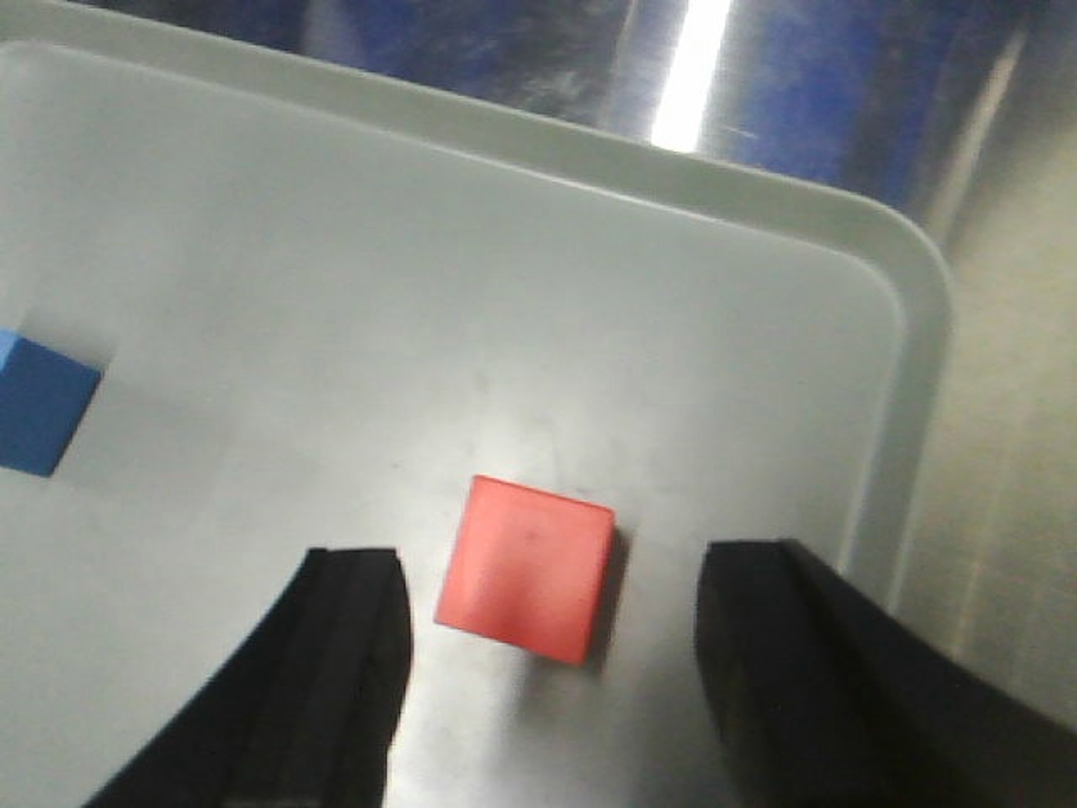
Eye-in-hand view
Q: Set the gripper width for the red block at 525,568: how wide is it in centimeters?
A: 3.6
Q: How far into the scene is the blue block at 42,406, counting from the camera in centimeters?
A: 24.2
